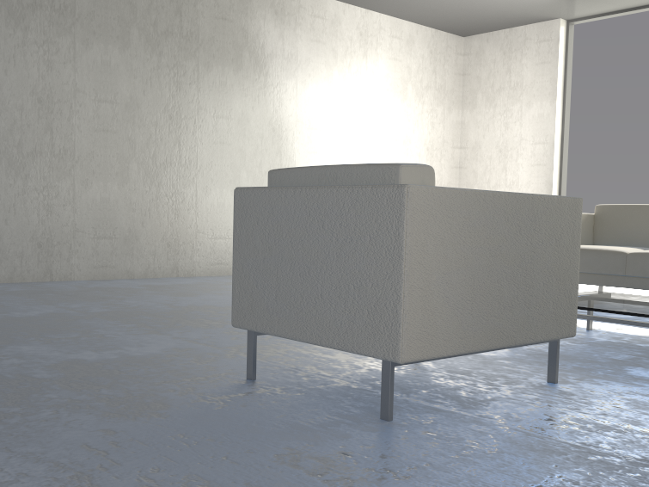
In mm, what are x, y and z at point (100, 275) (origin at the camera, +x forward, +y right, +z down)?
(5717, -1658, 241)

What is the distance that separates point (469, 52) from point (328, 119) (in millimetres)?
2097

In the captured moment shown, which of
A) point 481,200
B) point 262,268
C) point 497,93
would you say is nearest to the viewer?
point 481,200

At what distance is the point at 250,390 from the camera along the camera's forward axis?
222 cm

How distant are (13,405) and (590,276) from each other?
349 centimetres

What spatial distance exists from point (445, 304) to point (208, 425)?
66 centimetres

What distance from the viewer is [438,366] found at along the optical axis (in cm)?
265

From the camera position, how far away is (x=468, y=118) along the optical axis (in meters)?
8.22

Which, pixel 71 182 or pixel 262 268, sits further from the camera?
pixel 71 182

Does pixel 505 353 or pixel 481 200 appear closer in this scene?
pixel 481 200

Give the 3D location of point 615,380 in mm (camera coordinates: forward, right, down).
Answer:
(2458, 957, 451)

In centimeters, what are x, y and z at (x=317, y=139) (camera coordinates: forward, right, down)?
(701, -6, -94)

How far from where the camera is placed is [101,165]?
569 centimetres

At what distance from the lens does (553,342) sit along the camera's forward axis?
2.40 m

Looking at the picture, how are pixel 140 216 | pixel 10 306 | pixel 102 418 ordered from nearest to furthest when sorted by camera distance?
pixel 102 418 → pixel 10 306 → pixel 140 216

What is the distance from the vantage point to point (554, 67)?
292 inches

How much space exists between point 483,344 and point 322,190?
0.60 metres

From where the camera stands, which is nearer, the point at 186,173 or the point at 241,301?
the point at 241,301

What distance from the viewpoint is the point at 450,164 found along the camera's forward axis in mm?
8235

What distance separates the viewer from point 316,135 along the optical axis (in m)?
7.01

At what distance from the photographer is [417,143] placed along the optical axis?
7875 mm

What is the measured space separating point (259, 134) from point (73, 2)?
5.87 feet

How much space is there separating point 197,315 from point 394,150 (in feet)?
13.9
